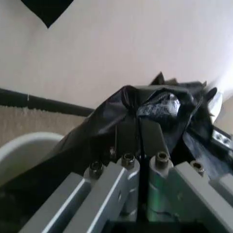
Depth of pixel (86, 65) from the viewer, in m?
0.612 meters
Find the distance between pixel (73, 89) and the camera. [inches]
26.7 inches
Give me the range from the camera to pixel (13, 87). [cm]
51.5 centimeters
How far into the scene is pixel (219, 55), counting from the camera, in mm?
1258 millimeters
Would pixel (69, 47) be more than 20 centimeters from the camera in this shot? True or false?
True
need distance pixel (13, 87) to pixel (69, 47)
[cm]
20.6 centimeters
